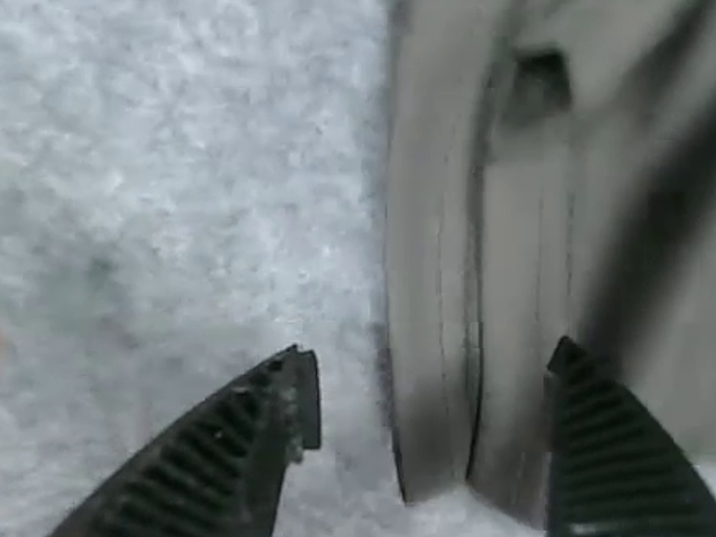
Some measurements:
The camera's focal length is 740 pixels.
How far away does the spot at column 145, row 17 sit from the point where this was shot in metres? Answer in JSON.
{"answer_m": 0.118}
Estimate how far from the lens the spot at column 549, row 277 is. Give it in metres. Answer in JSON.
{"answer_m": 0.149}
How far into the scene is the spot at column 552, row 235, counting from the camera in metres? Answer in JSON.
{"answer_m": 0.145}
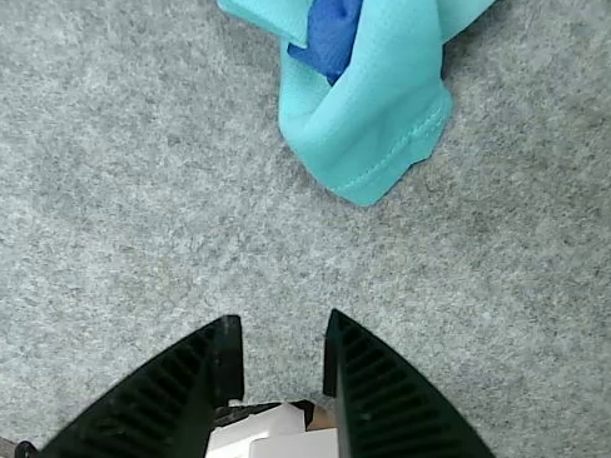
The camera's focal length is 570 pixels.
How far away does the spot at column 214, row 359 sit from the point where this was shot in metres? Answer in JSON.
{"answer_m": 0.118}
Estimate how far from the lens the spot at column 148, row 135 is. Give it in metres. Answer in JSON.
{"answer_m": 0.198}
How far into the scene is the spot at column 574, row 14, counting from the camera in metres? Answer in JSON.
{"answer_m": 0.194}
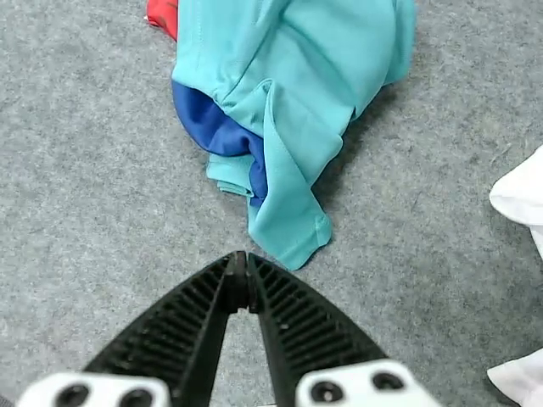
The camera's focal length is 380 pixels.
How far away does the spot at column 157, row 147 sit from the point where this was shot in metres? Answer in JSON.
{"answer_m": 0.320}
Estimate how far from the lens the spot at column 41, row 96 is. Give it in metres. Answer in JSON.
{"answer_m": 0.349}
How far into the scene is the spot at column 508, row 147, counting from the camera in metres? Answer in JSON.
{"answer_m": 0.278}
